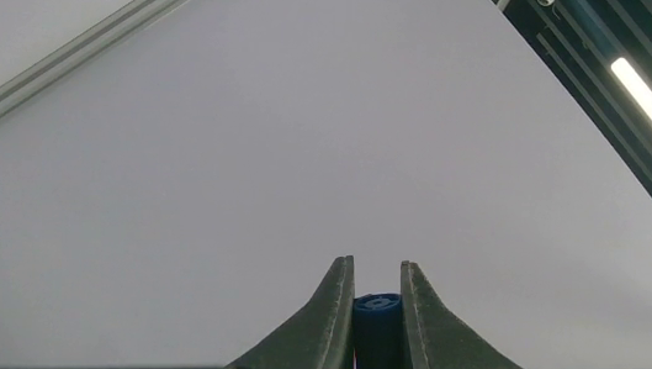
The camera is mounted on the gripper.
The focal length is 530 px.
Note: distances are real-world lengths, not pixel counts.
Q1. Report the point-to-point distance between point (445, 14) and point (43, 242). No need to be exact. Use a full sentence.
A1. A string stretched from point (445, 14) to point (43, 242) would measure 71cm.

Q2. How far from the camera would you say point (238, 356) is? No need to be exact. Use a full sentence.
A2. The depth of point (238, 356) is 79cm.

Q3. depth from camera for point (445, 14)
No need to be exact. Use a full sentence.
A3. Looking through the camera, point (445, 14) is about 87cm away.

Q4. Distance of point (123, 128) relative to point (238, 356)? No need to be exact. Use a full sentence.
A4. As the crow flies, point (238, 356) to point (123, 128) is 39cm.

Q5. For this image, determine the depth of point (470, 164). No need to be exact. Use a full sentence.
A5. Measured from the camera, point (470, 164) is 83cm away.

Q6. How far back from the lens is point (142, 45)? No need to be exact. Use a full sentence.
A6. From the lens, point (142, 45) is about 87cm away.

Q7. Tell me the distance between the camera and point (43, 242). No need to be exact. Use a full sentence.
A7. The camera is separated from point (43, 242) by 83cm.

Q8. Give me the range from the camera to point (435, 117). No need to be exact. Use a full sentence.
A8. The depth of point (435, 117) is 84cm.

